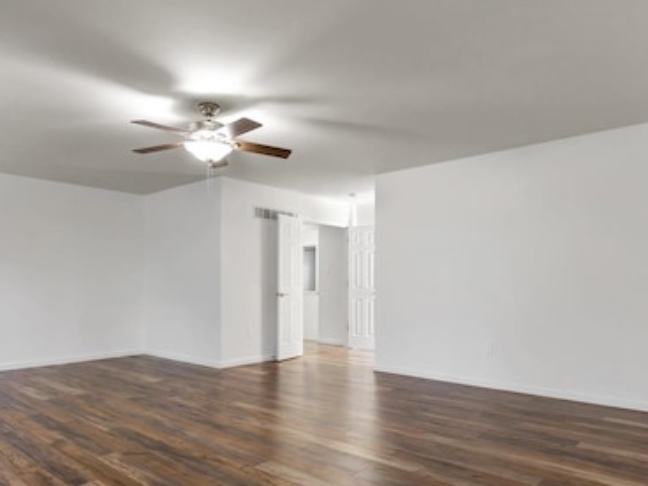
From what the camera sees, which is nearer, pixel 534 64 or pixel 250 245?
pixel 534 64

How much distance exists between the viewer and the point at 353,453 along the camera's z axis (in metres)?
3.02

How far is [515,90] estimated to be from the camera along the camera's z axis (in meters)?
3.63

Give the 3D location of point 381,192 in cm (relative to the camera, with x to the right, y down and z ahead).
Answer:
(72, -62, 611)

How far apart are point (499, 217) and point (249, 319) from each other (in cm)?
358

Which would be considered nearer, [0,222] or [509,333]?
[509,333]

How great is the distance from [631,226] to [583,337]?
1.10 metres

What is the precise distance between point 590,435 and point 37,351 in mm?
6608

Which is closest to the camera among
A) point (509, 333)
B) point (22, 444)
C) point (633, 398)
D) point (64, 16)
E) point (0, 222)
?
point (64, 16)

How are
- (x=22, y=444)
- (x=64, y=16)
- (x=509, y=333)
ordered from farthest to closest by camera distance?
(x=509, y=333), (x=22, y=444), (x=64, y=16)

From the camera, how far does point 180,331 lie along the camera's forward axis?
680 centimetres

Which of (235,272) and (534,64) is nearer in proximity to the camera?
(534,64)

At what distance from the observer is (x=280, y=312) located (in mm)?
6864

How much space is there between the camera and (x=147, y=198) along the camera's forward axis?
7612mm

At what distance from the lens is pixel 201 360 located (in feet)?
21.0

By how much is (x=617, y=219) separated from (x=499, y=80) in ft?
6.58

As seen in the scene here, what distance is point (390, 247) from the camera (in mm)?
5978

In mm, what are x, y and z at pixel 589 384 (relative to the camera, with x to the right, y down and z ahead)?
(2531, 1377, 4458)

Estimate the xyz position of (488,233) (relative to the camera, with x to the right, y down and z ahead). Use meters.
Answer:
(1.80, -0.08, 5.22)

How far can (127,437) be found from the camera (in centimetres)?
328

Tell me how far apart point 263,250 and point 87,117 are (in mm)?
3295

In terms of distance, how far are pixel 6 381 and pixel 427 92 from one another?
5.50 metres

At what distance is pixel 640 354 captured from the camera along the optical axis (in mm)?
4218
